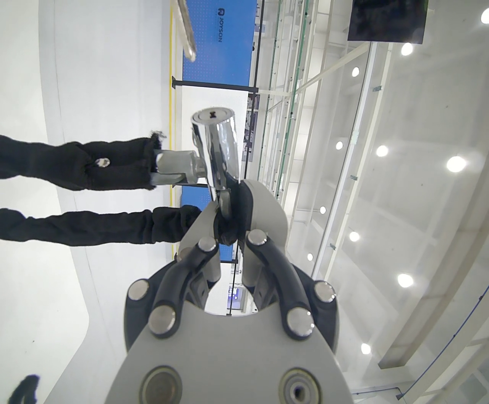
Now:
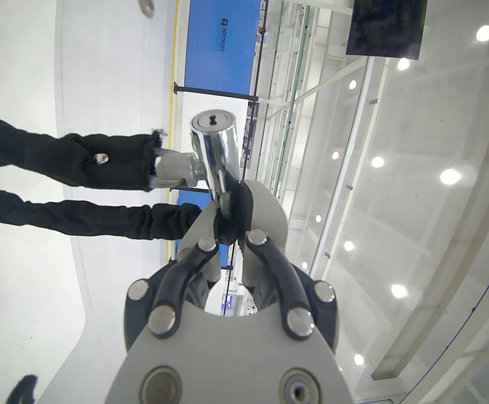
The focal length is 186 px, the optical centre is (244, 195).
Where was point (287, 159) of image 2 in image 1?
[290, 151]
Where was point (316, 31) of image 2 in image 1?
[316, 18]
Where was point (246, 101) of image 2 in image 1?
[247, 92]
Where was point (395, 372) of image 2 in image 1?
[402, 361]
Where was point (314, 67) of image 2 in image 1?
[316, 55]
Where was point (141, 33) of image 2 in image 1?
[136, 27]
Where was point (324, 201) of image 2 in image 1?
[328, 193]
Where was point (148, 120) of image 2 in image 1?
[146, 118]
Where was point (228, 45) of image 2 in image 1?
[226, 35]
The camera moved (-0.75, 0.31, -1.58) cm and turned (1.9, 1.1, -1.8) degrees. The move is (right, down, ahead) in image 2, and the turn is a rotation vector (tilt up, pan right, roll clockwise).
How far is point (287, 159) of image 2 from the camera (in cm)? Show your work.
Match in image 1: (290, 151)
Lens distortion: small
Without the rotation = (290, 151) rotated by (-1.9, -1.1, 1.8) degrees = (287, 159)
Disparity in x = 287 - 287 = 0 px, too small to triangulate
Depth ≈ 504.7 cm
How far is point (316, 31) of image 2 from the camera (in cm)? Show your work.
Match in image 1: (316, 18)
Lens distortion: too large to triangulate
Depth ≈ 370.2 cm
